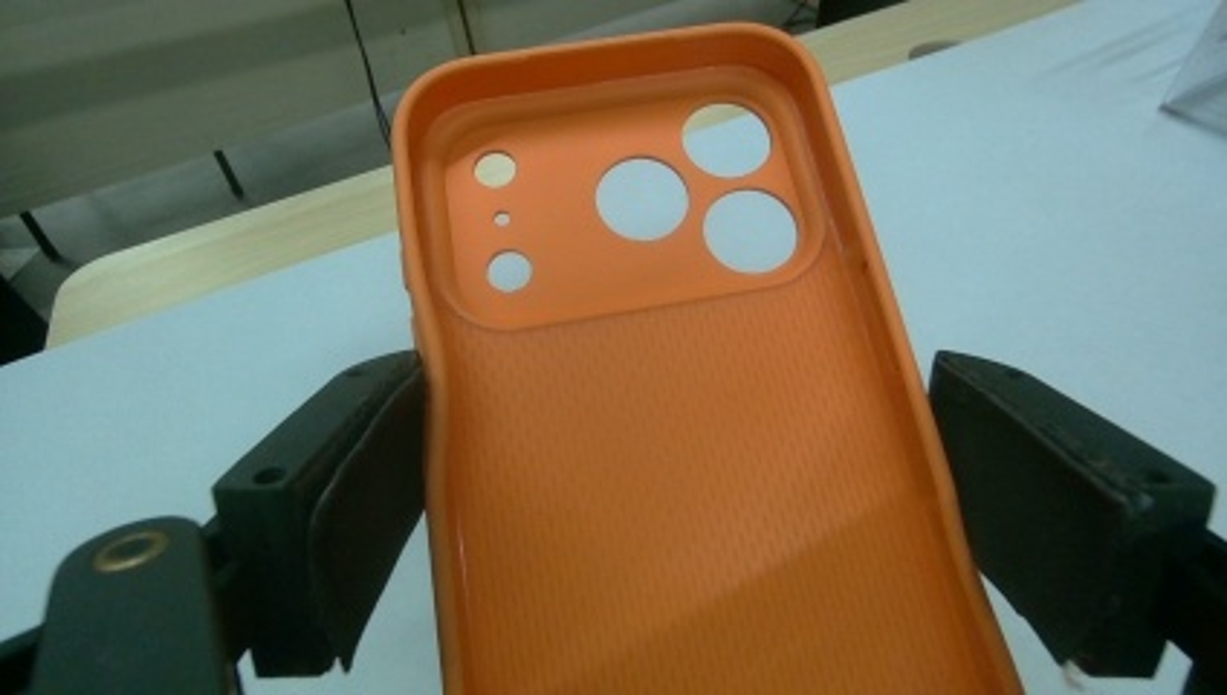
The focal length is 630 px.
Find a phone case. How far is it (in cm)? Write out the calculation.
Position in the image: (681, 435)
Endpoints: (433, 401), (909, 355)
Apparent span = √((909 − 433)² + (401 − 355)²) = 478 px
Physical span ≈ 6.5 cm
Distance from the camera = focal length × physical span ÷ apparent span = 630 × 6.5 ÷ 478 = 8.6 cm
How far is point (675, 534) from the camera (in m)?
0.08
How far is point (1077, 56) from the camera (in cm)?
36.2
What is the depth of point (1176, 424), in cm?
20.3
